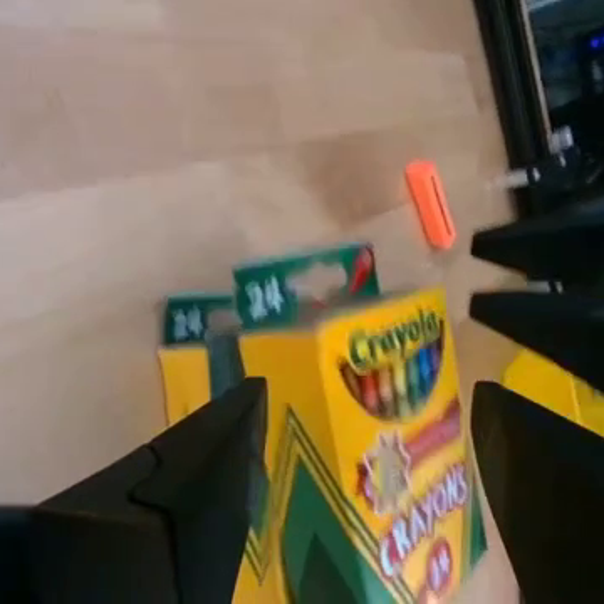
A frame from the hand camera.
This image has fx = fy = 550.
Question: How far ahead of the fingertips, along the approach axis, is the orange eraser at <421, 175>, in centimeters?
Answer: 25.6 cm forward.

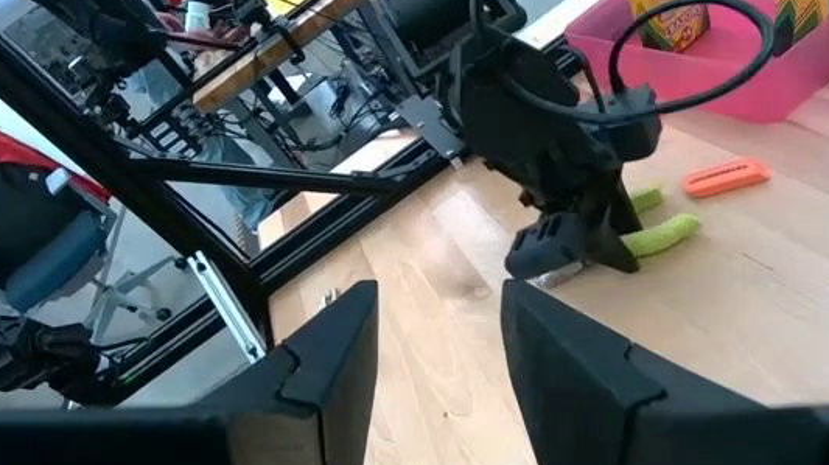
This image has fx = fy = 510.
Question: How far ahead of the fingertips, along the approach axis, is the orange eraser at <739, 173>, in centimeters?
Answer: 29.0 cm forward.

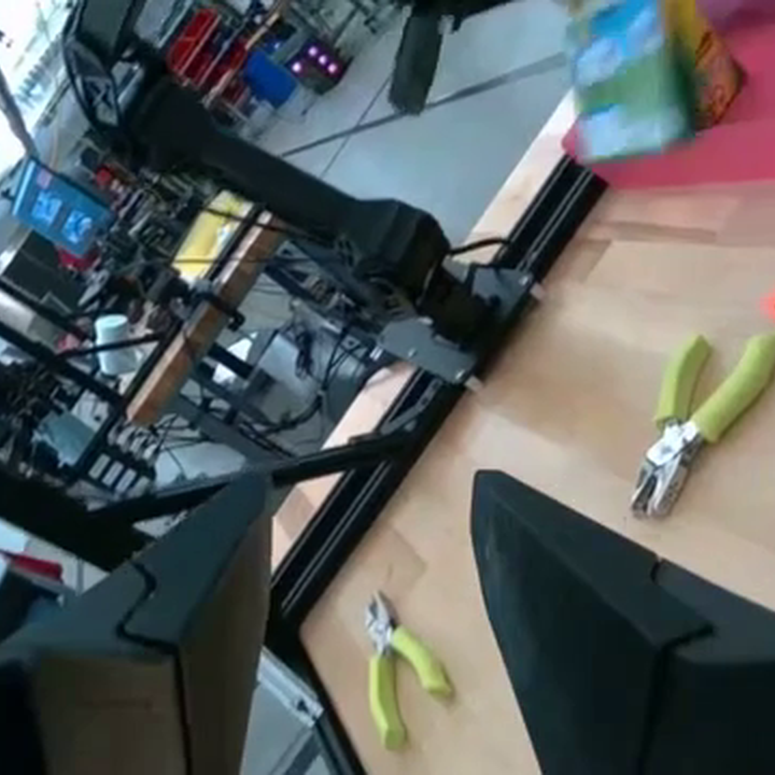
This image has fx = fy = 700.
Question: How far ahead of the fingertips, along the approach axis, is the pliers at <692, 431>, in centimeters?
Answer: 29.4 cm forward.

